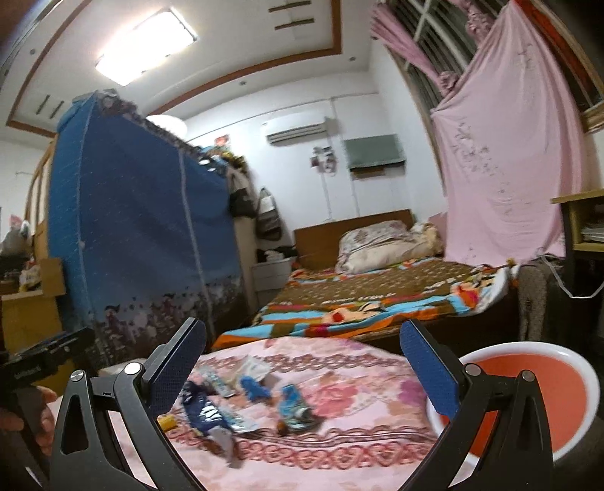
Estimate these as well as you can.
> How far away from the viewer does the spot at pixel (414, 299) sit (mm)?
around 895 mm
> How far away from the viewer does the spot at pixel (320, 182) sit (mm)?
around 2693 mm
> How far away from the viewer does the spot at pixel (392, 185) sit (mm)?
around 2551 mm
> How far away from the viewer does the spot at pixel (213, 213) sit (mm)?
around 1660 mm
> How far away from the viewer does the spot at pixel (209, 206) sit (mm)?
around 1619 mm
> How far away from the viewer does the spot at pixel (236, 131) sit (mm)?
around 2838 mm
